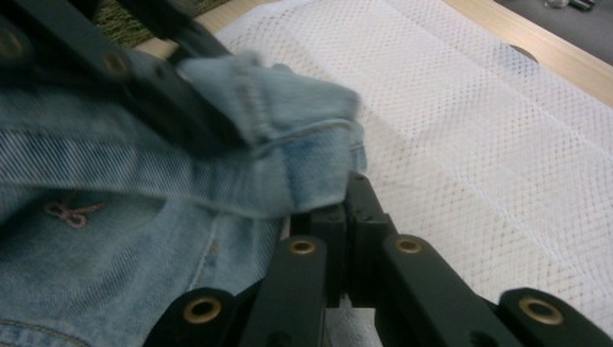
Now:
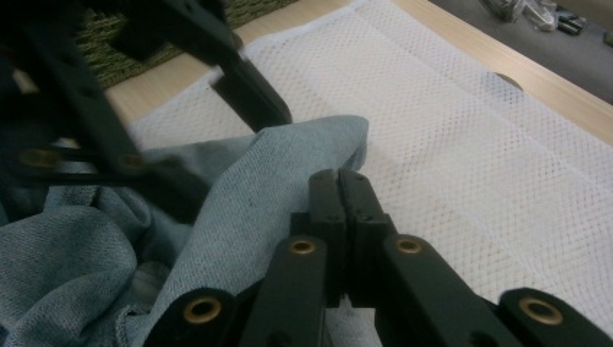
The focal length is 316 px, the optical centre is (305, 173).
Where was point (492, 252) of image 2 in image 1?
[506, 232]
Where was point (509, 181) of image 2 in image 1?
[524, 158]
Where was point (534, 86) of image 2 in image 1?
[550, 58]
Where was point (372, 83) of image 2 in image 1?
[377, 55]
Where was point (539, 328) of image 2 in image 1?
on the gripper
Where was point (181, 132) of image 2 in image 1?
hidden
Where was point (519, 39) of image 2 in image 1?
[528, 17]
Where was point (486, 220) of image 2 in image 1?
[499, 199]
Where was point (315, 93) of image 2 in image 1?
[317, 66]
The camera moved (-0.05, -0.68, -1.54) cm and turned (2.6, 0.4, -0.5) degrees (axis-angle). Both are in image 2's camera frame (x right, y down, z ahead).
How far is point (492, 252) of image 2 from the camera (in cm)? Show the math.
In image 1: (506, 232)
Lens distortion: small
Corrected for the turn = (506, 232) rotated by (-2.6, -0.4, 0.5) degrees = (504, 248)
Shift in x = 504 - 492 = 12 px
Pixels from centre = 504 - 305 = 199 px
Depth = (focal length * move right - pixels from centre * move ahead) / shift = (316 * (-0.05) - 199 * (-1.54)) / 12 = (-15.8 - (-306.46)) / 12 = 290.66 / 12 = 24.2 cm
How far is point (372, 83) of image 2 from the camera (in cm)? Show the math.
In image 1: (377, 55)
Lens distortion: small
Corrected for the turn = (377, 55) rotated by (-2.6, -0.4, 0.5) degrees = (375, 72)
Shift in y = 72 - 83 = -11 px
Pixels from centre = 72 - 173 = -101 px
Depth = (focal length * move down - pixels from centre * move ahead) / shift = (316 * (-0.68) - (-101) * (-1.54)) / (-11) = (-214.88 - 155.54) / (-11) = -370.42 / (-11) = 33.7 cm
